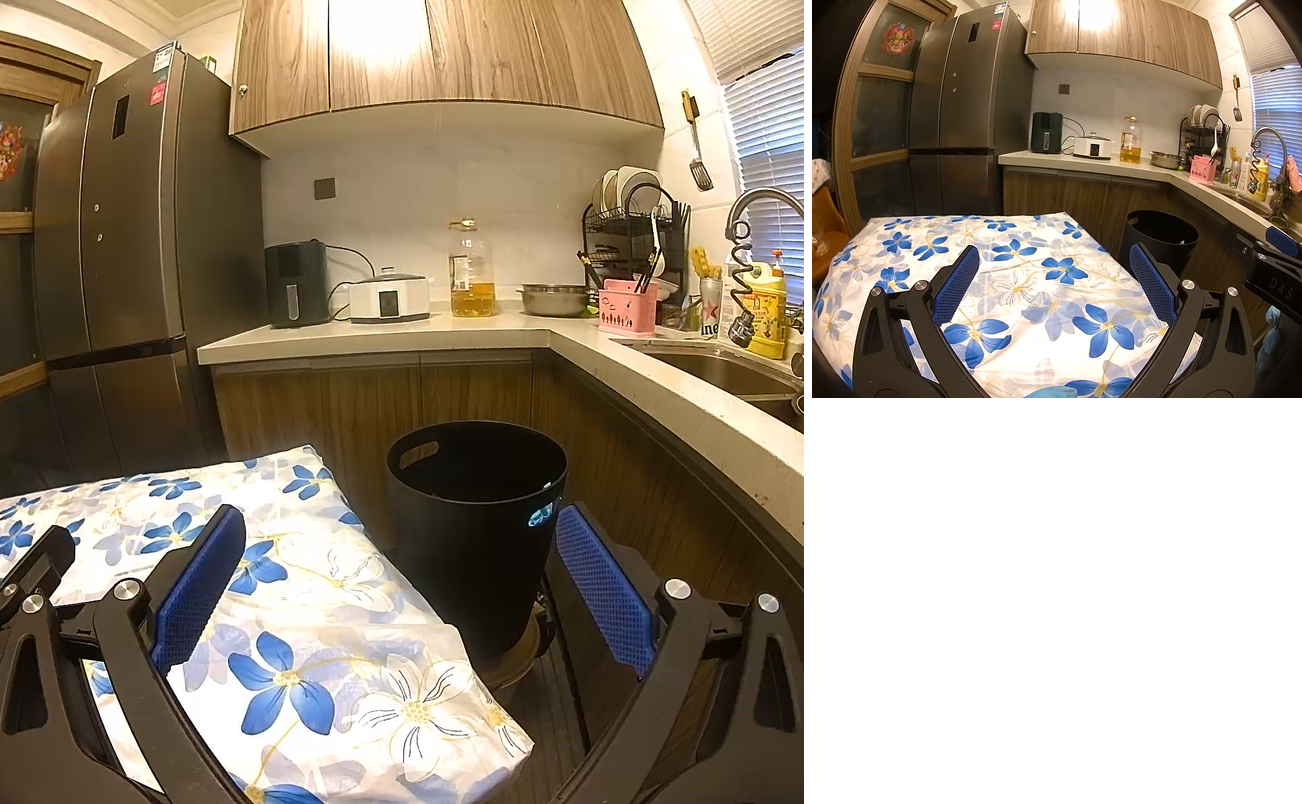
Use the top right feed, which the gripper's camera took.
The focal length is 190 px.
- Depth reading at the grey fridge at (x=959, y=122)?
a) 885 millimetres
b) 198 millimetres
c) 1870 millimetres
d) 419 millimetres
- a)
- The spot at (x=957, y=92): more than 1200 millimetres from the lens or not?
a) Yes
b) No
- b)
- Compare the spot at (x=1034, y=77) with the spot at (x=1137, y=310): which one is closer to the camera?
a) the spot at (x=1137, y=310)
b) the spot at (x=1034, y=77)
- a)
